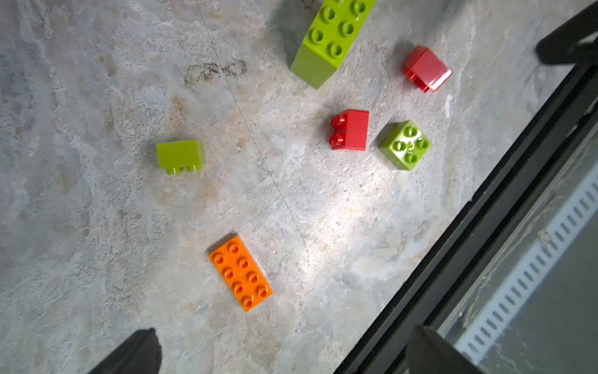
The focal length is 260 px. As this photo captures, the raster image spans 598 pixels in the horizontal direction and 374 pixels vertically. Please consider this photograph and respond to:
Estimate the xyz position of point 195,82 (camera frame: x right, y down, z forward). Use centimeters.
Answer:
(-9.2, -8.6, 22.9)

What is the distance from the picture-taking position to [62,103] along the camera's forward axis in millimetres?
208

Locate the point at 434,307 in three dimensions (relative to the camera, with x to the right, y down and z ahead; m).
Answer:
(0.149, 0.125, 0.303)

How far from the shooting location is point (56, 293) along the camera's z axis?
22.1 cm

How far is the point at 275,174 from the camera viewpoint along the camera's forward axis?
252mm

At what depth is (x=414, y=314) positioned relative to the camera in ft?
0.982

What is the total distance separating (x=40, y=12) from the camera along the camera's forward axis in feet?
0.654

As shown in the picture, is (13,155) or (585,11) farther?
(13,155)

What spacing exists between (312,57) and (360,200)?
13.6 cm

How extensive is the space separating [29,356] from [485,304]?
1.514ft

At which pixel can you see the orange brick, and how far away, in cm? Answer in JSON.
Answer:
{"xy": [240, 273], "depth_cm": 24.4}

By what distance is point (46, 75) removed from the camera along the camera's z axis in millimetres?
204

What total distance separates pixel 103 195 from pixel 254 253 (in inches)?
5.60

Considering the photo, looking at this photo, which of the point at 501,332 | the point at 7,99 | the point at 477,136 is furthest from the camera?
the point at 501,332

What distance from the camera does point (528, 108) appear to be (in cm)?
30.2

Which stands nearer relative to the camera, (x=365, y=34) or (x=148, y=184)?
(x=148, y=184)

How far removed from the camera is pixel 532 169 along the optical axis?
0.310 metres

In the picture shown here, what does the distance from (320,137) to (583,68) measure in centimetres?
30.1
